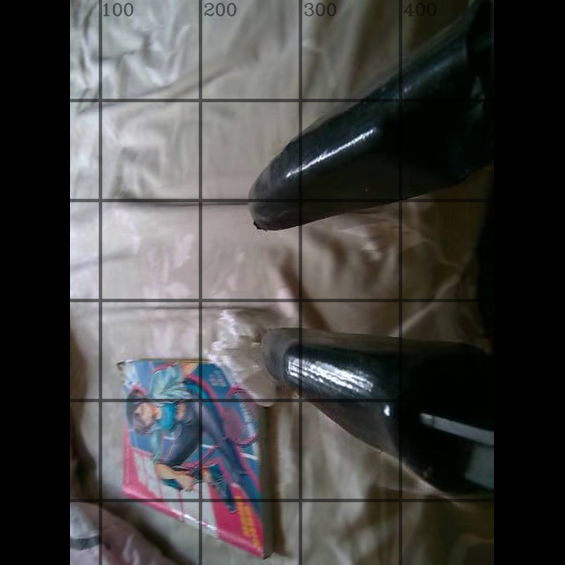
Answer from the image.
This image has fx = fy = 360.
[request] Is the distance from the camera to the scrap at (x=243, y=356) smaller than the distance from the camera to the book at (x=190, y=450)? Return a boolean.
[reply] True
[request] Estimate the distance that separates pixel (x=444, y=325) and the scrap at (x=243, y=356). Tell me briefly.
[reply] Around 15.4 cm.
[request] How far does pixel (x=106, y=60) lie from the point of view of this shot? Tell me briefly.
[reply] Around 53.8 cm.
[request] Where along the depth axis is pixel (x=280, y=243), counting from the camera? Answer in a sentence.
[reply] It's roughly 29.7 cm from the lens.
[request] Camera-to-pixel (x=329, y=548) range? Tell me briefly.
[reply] Estimated at 26.0 cm.
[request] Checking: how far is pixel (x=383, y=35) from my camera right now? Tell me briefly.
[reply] 27.3 cm.
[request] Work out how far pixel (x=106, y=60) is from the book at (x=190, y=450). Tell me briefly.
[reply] About 57.0 cm, straight-line.
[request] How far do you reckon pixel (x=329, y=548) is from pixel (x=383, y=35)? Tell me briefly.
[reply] 39.0 cm
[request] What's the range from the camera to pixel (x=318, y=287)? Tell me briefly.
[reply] Close to 27.6 cm.
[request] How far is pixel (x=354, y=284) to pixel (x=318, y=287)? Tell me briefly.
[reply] About 2.8 cm, straight-line.
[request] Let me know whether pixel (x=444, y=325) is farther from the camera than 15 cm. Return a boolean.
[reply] True
